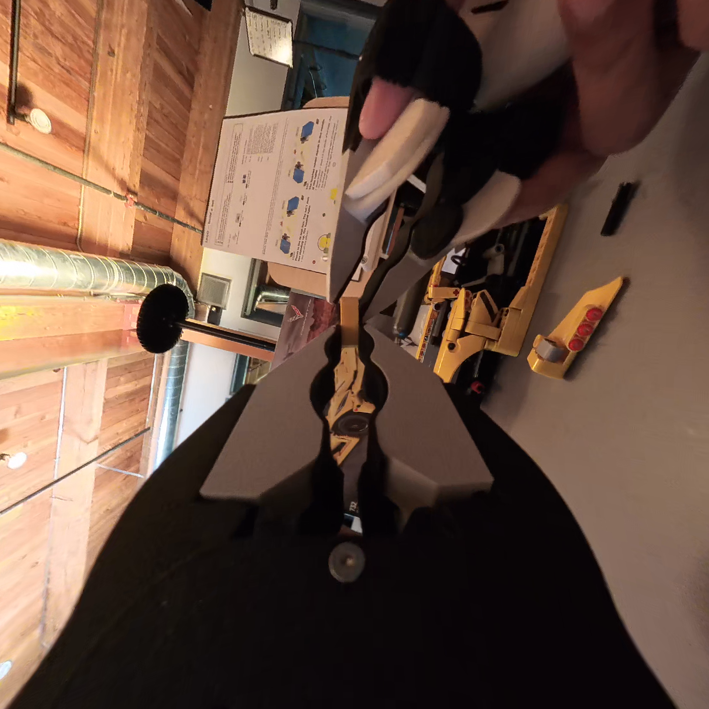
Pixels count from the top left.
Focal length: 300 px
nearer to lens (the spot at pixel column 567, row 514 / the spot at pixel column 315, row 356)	the spot at pixel column 567, row 514
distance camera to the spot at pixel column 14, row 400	2.49 meters
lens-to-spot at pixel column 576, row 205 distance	0.18 meters
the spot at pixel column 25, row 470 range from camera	2.74 meters
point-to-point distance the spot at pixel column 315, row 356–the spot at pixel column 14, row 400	3.71 meters
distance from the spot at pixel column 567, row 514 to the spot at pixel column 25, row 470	4.20 meters
